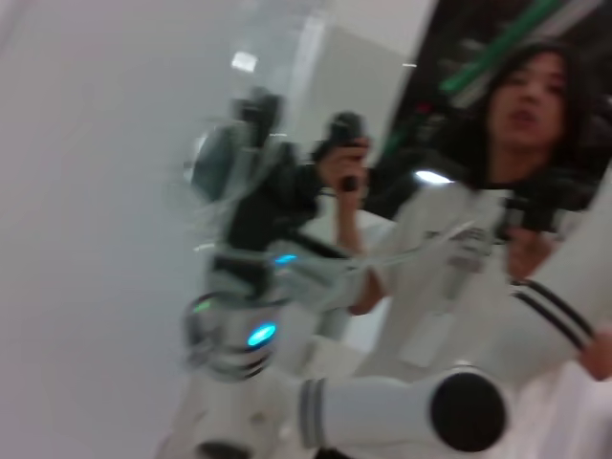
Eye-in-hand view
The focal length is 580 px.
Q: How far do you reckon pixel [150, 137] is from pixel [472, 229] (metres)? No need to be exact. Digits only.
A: 0.54
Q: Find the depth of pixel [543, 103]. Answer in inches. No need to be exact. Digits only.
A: 38
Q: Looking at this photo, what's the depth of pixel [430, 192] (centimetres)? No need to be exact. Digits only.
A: 106
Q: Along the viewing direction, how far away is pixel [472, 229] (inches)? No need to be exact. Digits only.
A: 38
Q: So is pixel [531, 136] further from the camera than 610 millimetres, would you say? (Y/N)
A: Y
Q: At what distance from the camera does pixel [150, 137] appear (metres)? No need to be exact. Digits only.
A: 0.78
